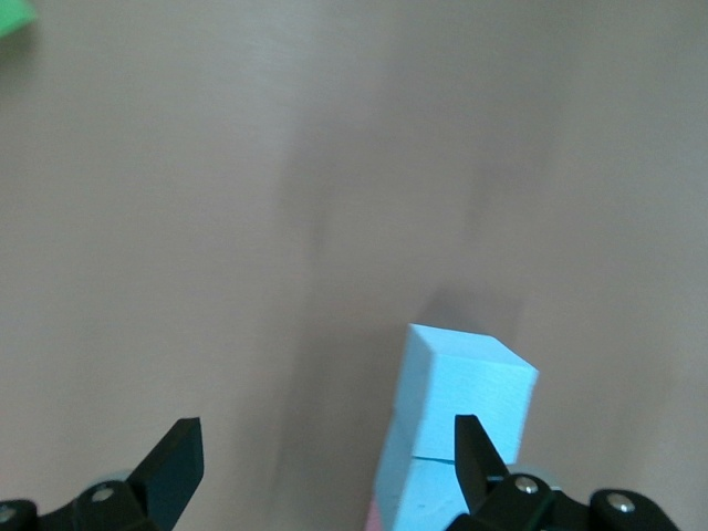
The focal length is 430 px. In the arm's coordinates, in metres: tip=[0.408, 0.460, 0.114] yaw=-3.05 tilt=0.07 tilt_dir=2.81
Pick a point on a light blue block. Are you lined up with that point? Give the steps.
Light blue block: at (456, 373)
Spot straight below the gripper: (327, 333)
Gap right in the picture ≈ 0.069 m
Gap up in the picture ≈ -0.007 m
Picture right, in the arm's axes = (cos(yaw), sin(yaw)) = (cos(-3.05), sin(-3.05)) = (-0.996, -0.091)
Picture up, in the arm's axes = (-sin(yaw), cos(yaw)) = (0.091, -0.996)
Move = gap right * picture right + gap up * picture up = 0.069 * (-0.996, -0.091) + (-0.007) * (0.091, -0.996) = (-0.069, 0.001) m
New position = tip + move = (0.408, 0.460) + (-0.069, 0.001) = (0.339, 0.461) m
Length of the move = sqrt((-0.069)^2 + 0.001^2) = 0.069 m
Lined up (within 0.02 m)? 0.069 >= 0.02, so no
